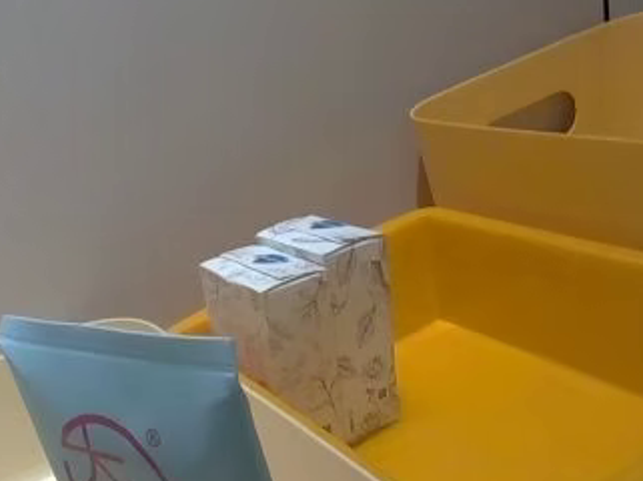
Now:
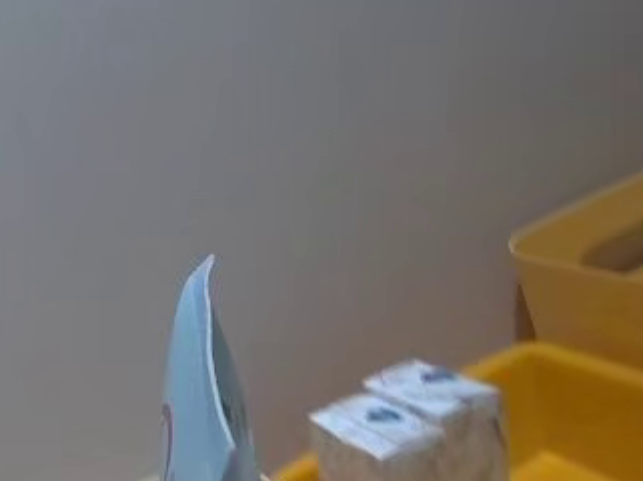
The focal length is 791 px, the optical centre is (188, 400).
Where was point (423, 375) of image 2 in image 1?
[313, 224]
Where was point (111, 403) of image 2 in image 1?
[4, 255]
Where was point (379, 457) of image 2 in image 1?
[260, 293]
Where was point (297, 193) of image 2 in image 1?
[194, 43]
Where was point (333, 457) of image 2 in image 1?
[221, 303]
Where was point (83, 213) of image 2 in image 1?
out of view
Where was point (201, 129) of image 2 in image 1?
out of view
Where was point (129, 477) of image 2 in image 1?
hidden
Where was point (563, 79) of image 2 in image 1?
out of view
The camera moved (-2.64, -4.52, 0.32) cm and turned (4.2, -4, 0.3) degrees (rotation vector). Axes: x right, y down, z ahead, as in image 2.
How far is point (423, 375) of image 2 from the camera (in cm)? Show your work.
Same point in image 1: (313, 224)
Lens distortion: small
Corrected for the turn = (313, 224) rotated by (-4.2, 4, -0.3) degrees = (367, 281)
Disparity in y = 281 - 375 = -94 px
Pixels from centre = 281 - 400 = -119 px
Depth = (focal length * move down - pixels from centre * move ahead) / disparity = (791 * (-4.52) - (-119) * 0.32) / (-94) = (-3575.32 - (-38.08)) / (-94) = -3537.24 / (-94) = 37.6 cm
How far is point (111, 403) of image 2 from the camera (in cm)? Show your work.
Same point in image 1: (4, 255)
Lens distortion: small
Corrected for the turn = (4, 255) rotated by (-4.2, 4, -0.3) degrees = (62, 317)
Disparity in y = 317 - 403 = -86 px
Pixels from centre = 317 - 400 = -83 px
Depth = (focal length * move down - pixels from centre * move ahead) / disparity = (791 * (-4.52) - (-83) * 0.32) / (-86) = (-3575.32 - (-26.56)) / (-86) = -3548.76 / (-86) = 41.3 cm
